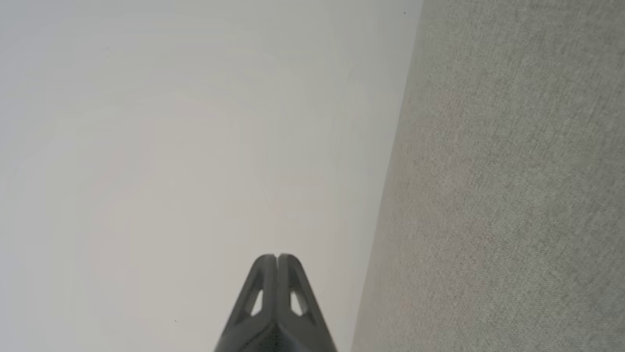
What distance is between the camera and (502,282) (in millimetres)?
208

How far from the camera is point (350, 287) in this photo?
28.30 inches

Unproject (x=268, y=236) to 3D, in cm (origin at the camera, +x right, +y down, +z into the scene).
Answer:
(-7.5, 10.2, 64.8)

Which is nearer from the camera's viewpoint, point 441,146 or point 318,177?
point 441,146

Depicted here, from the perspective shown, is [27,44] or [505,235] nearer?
[505,235]

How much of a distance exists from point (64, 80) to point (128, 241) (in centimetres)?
26.6

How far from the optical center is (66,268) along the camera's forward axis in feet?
1.996

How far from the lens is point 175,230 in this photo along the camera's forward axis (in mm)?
617

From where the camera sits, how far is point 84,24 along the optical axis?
18.63 inches

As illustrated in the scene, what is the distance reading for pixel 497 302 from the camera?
0.692 ft

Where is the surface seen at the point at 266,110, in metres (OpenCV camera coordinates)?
(-0.068, -0.097, 0.569)

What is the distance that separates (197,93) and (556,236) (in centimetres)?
47.7

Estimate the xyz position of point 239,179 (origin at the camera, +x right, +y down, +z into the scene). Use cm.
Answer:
(-11.6, 0.5, 60.1)

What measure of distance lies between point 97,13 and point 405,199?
438mm

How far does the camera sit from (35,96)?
49.7 cm

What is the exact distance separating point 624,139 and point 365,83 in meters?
0.449

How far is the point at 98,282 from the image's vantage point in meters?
0.628

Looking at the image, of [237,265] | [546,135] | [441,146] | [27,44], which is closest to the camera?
[546,135]

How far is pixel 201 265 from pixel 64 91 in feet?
1.121

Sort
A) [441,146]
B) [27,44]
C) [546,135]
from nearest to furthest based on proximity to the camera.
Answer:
[546,135]
[441,146]
[27,44]

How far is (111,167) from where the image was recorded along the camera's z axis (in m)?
0.557

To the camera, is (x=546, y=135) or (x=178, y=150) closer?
(x=546, y=135)

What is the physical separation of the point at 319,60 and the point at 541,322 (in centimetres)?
45.0
